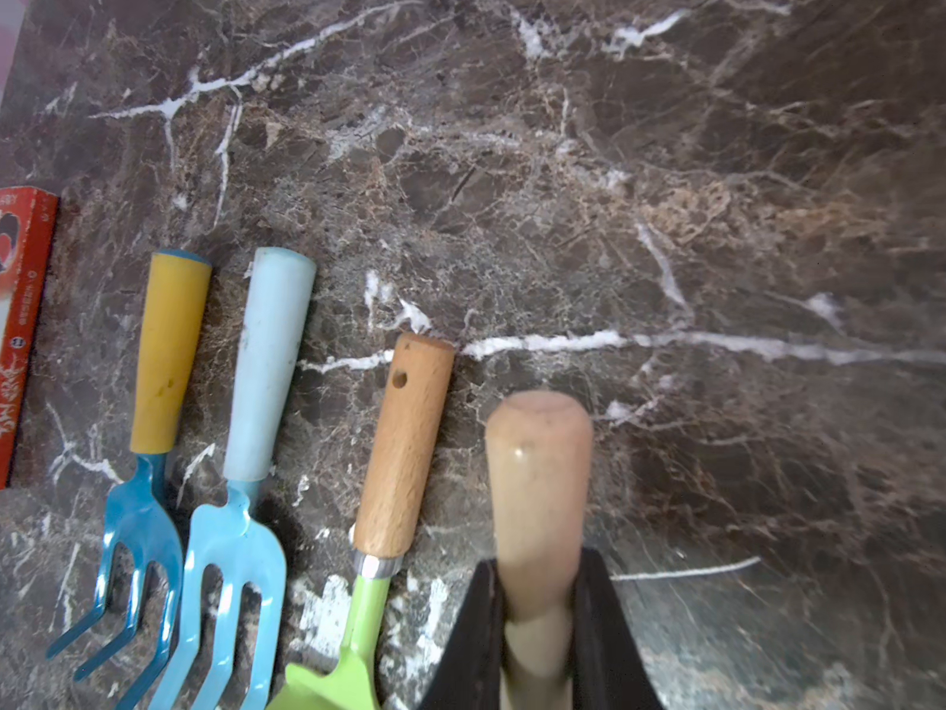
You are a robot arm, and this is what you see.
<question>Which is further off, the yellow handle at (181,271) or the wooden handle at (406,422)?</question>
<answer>The yellow handle</answer>
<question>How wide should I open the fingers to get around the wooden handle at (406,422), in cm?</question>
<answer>2.2 centimetres</answer>
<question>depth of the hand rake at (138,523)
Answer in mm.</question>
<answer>216 millimetres</answer>
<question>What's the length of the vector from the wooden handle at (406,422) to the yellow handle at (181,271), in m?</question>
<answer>0.164 metres</answer>
